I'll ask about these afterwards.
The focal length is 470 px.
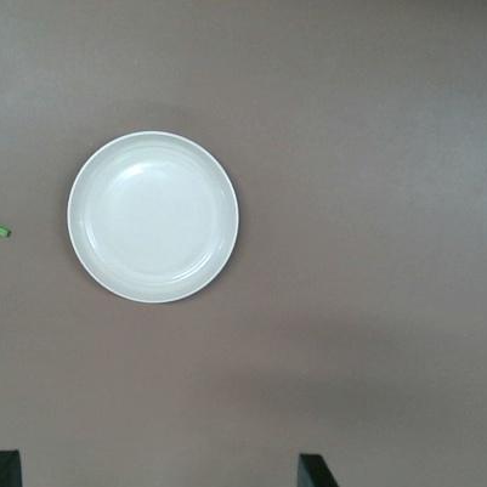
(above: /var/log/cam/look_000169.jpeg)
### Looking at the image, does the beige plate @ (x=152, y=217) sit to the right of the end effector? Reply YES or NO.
NO.

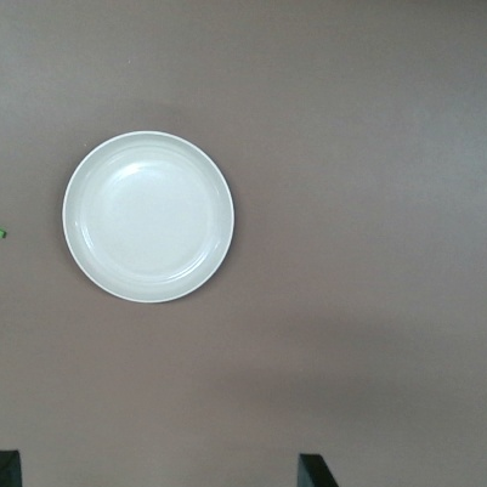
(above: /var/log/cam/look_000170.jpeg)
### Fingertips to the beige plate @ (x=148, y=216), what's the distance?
434 millimetres.

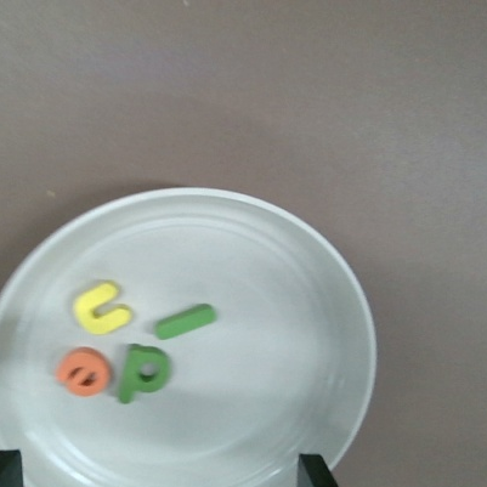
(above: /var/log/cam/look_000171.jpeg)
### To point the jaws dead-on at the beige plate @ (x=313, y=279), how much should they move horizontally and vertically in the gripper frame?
Right: 73 millimetres, up: 57 millimetres.

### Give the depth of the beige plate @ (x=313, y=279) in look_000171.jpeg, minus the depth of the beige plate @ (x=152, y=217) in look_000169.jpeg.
-325 millimetres.

